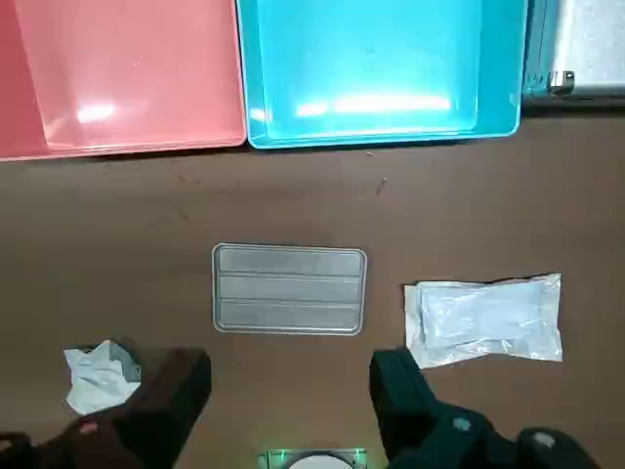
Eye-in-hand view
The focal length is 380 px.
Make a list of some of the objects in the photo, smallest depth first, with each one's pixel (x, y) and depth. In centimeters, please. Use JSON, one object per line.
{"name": "silver metal box", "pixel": [575, 49], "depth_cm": 37.3}
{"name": "blue plastic tray", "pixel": [316, 72], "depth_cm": 52.1}
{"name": "pink plastic tray", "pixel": [78, 77], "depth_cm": 52.3}
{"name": "white plastic packet", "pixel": [447, 322], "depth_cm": 58.3}
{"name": "gray plastic tray", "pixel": [257, 288], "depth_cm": 59.5}
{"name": "crumpled white tissue", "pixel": [103, 377], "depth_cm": 61.0}

